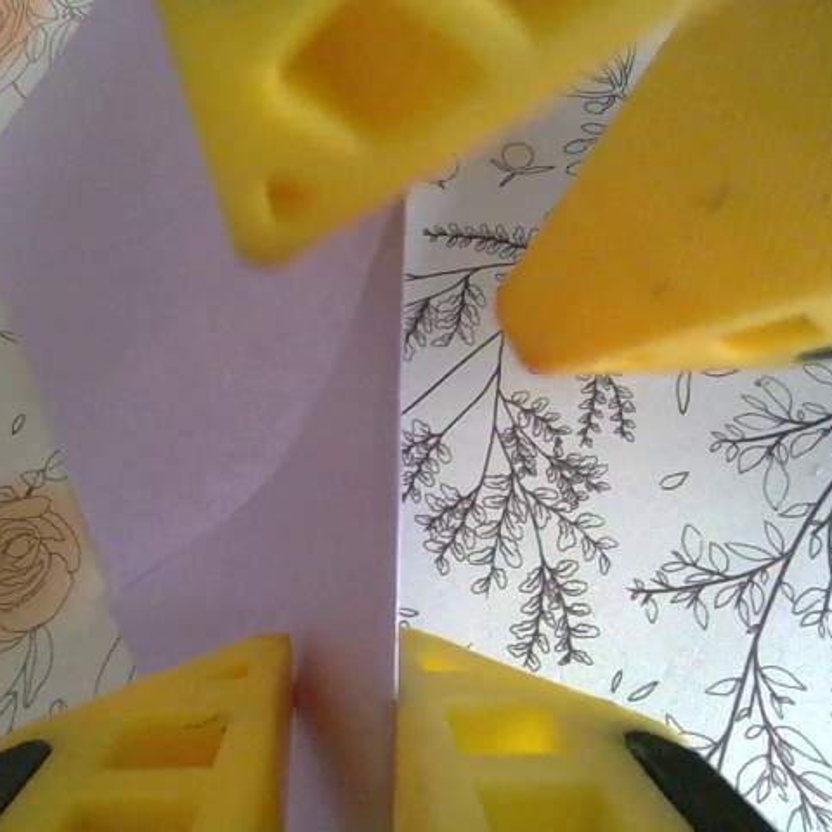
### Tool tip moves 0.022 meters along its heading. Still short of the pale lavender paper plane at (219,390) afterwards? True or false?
True

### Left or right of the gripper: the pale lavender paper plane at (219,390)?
The pale lavender paper plane at (219,390)? left.

